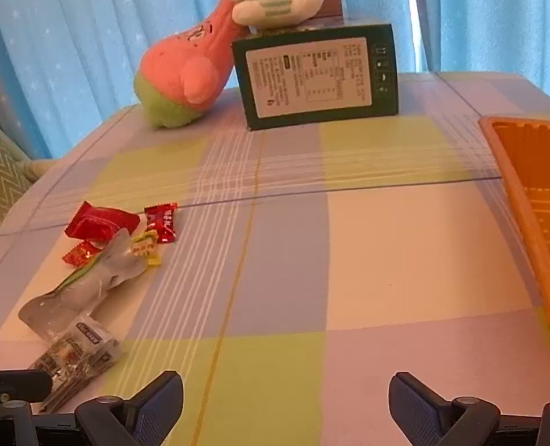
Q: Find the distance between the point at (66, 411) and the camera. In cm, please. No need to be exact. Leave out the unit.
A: 24
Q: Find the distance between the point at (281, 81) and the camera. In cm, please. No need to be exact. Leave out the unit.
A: 53
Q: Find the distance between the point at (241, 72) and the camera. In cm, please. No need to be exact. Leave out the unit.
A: 53
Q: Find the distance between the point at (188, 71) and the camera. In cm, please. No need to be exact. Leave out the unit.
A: 58
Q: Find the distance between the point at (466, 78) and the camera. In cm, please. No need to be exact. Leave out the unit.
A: 67
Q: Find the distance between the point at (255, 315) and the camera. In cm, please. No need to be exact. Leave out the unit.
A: 29
